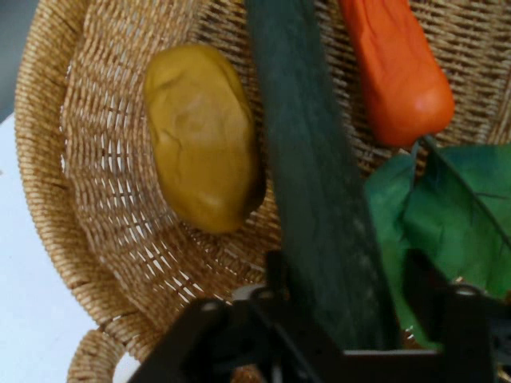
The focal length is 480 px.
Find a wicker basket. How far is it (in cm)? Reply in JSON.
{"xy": [48, 160], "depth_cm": 23.5}
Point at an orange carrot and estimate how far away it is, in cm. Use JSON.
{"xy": [395, 71], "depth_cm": 22.9}
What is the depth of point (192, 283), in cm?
25.8
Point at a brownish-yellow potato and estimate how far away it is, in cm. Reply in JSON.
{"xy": [204, 136], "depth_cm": 22.2}
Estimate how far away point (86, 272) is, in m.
0.222
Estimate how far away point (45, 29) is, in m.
0.231
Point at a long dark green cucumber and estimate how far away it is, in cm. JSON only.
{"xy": [311, 183], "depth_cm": 16.7}
